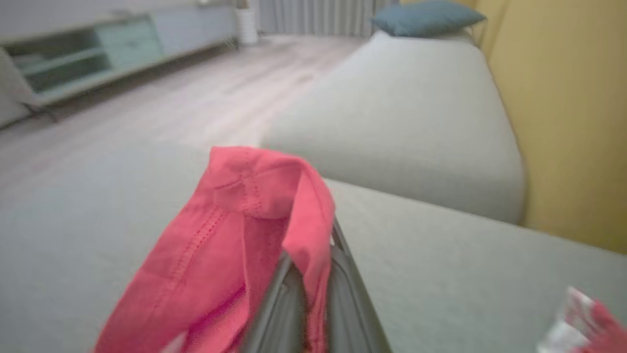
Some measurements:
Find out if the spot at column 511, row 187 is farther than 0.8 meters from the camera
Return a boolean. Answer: false
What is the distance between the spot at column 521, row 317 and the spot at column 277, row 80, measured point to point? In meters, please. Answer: approx. 2.006 meters
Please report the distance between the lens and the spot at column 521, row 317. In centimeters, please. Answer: approx. 19.3 centimeters
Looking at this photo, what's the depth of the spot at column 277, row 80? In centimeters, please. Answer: approx. 187.2 centimeters
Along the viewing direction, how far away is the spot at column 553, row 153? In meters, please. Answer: approx. 0.391 meters
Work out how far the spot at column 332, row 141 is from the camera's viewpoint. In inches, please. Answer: approx. 19.4 inches
